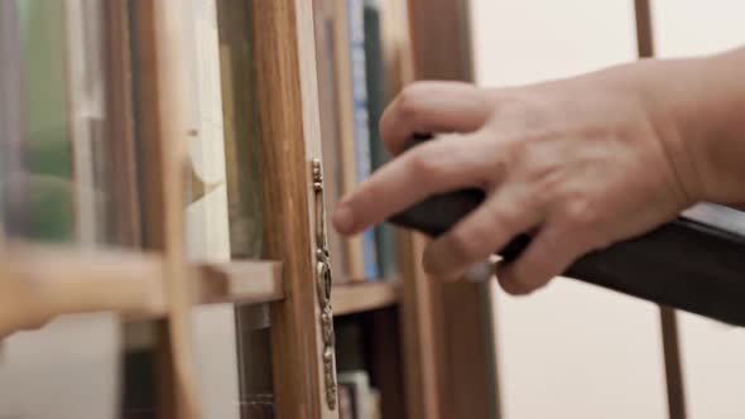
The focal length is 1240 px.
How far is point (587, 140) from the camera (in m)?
0.49
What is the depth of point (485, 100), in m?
0.50
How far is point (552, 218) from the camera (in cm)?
48.2
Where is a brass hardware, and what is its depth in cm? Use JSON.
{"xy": [325, 288], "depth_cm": 61.9}
